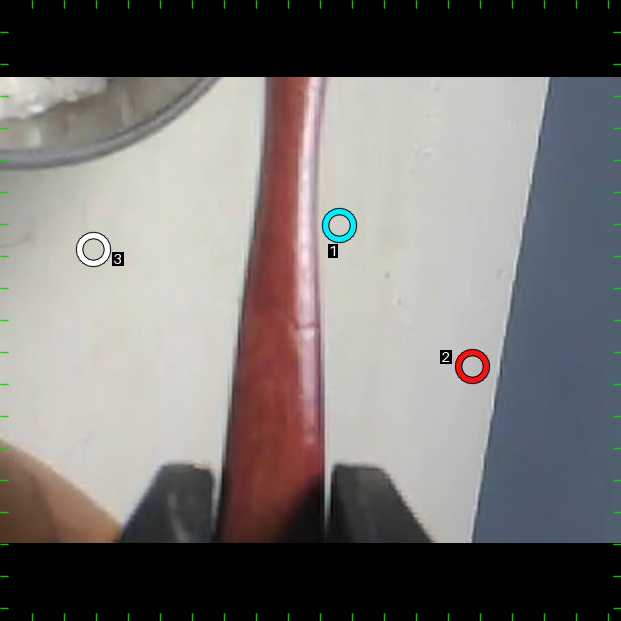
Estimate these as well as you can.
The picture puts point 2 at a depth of 0.561 m.
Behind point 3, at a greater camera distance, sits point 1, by 0.114 m.
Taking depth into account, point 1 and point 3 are 0.134 m apart.
